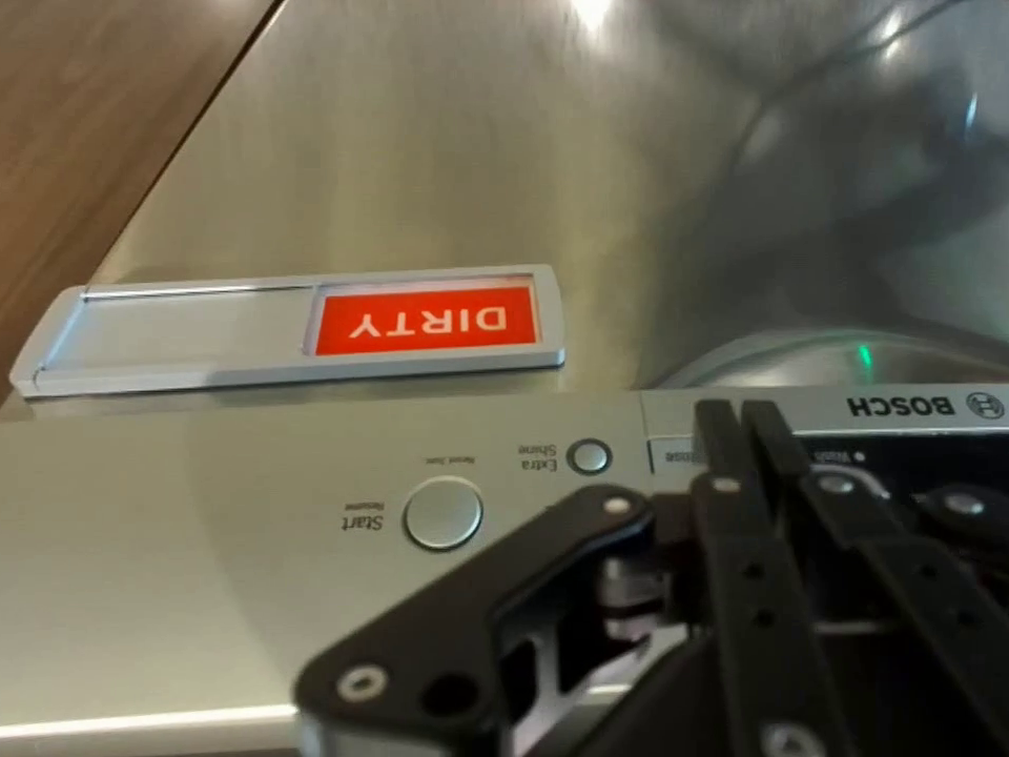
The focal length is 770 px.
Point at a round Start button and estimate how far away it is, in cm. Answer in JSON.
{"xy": [443, 512], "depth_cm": 20.7}
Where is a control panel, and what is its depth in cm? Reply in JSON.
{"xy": [126, 568], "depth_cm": 19.7}
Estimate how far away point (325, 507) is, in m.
0.208
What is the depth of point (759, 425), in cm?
15.6
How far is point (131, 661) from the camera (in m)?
0.182
